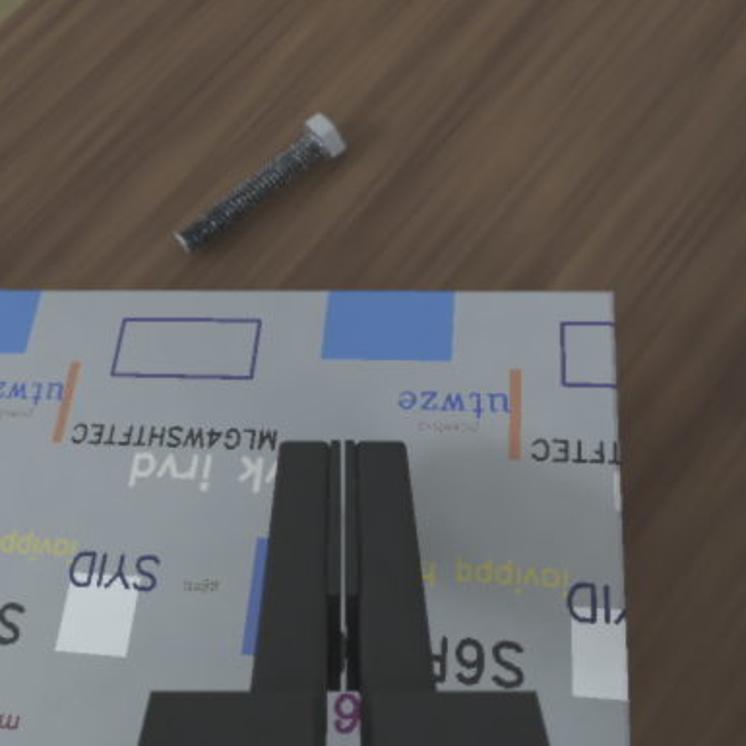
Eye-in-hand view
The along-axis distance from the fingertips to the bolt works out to 11 cm.
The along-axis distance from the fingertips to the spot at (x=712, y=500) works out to 3 cm.
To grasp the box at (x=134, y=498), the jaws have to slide left.
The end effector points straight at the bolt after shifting 2 cm to the left and 3 cm up.
